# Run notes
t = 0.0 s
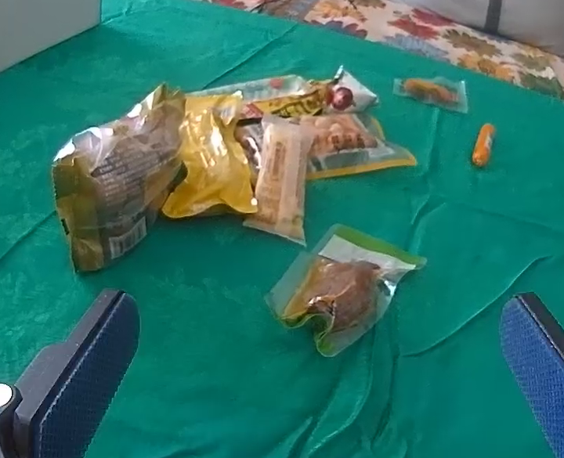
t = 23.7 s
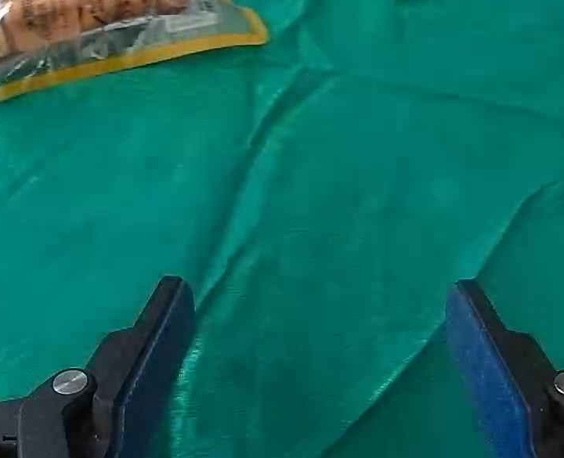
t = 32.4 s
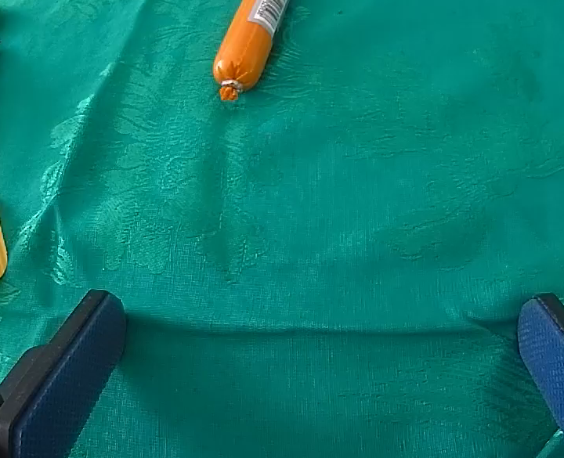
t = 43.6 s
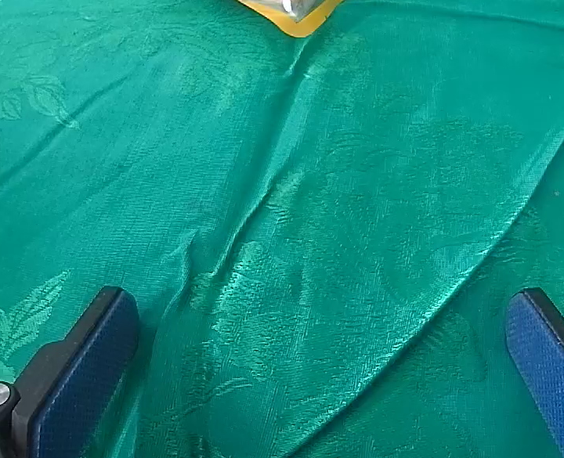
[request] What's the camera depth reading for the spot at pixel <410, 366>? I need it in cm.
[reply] Approx. 11.1 cm
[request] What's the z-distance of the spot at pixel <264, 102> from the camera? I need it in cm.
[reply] Approx. 15.6 cm
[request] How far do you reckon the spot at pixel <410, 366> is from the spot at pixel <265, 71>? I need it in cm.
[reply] Approx. 11.0 cm
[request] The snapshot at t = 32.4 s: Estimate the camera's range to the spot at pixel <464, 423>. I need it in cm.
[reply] Approx. 10.0 cm
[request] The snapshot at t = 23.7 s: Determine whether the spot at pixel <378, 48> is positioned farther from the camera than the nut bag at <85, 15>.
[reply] Yes
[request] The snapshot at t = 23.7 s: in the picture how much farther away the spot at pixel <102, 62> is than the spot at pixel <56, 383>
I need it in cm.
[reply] Approx. 10.8 cm
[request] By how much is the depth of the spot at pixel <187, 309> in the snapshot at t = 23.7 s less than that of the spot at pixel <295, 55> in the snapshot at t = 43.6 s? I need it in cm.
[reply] 5.6 cm
